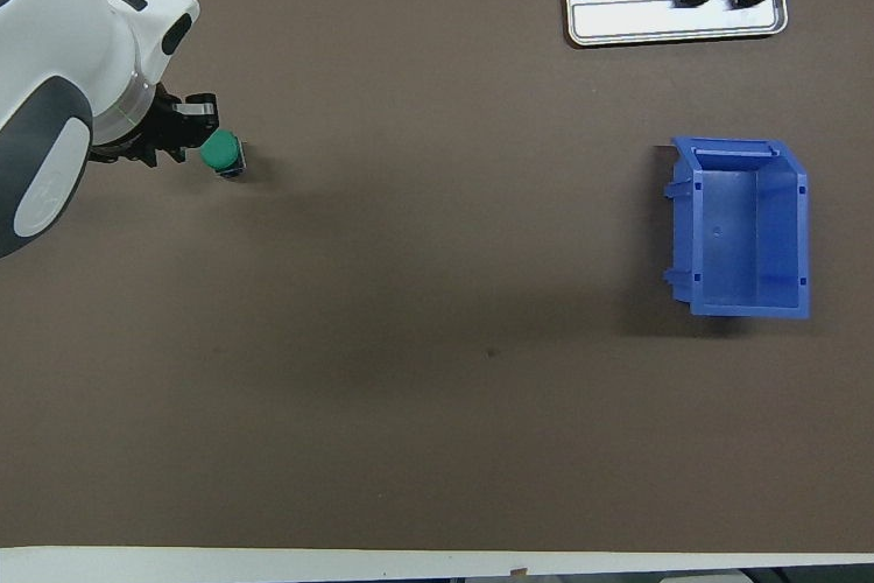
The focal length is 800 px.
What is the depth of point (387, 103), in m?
0.859
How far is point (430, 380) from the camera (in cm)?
83.5
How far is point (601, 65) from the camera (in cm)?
86.7
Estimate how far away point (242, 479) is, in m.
0.822
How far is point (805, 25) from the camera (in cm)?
87.2
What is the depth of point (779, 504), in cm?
82.0
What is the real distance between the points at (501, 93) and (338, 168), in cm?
19.4
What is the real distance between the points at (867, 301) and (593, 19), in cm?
41.5
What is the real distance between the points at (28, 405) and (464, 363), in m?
0.455
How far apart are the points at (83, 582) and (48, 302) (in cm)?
28.6
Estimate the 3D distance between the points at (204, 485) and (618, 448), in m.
0.432
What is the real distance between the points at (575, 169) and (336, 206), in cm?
25.8
